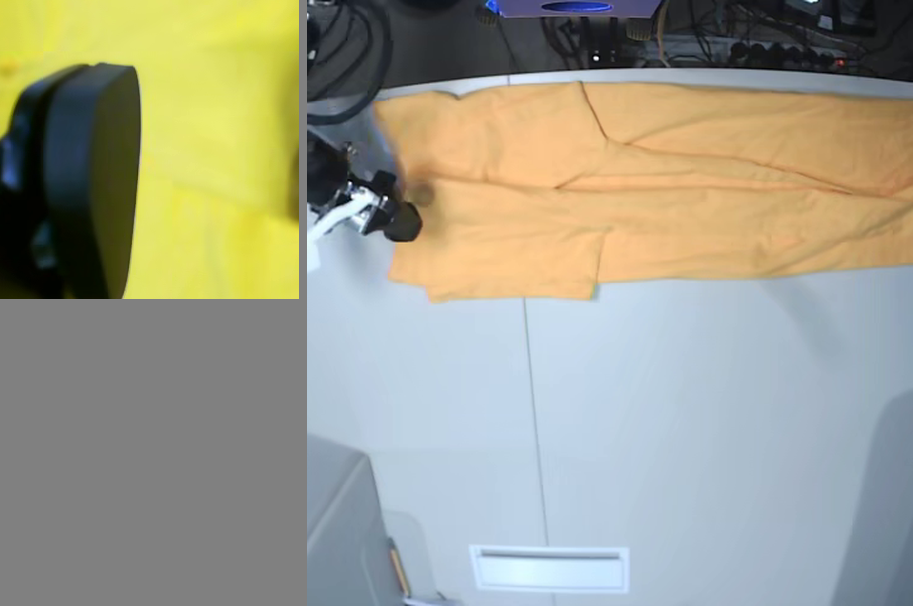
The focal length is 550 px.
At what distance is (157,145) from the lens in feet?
0.816

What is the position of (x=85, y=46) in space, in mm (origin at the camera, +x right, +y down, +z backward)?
(-29, -50, -280)

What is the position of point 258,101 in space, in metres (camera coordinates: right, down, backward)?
(0.043, -0.019, -0.214)

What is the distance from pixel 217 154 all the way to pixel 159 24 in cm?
6.3

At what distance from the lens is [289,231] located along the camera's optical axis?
0.213 meters

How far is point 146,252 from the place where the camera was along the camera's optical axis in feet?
0.866

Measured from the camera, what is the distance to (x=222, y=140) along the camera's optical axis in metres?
0.226

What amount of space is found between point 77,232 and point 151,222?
171 mm

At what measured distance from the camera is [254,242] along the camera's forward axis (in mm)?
224

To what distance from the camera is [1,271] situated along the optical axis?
85 millimetres

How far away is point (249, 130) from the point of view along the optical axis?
0.716ft

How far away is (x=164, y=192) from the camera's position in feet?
0.823

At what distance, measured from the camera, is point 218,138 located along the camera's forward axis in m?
0.227

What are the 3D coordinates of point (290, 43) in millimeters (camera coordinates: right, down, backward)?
(53, -39, -201)
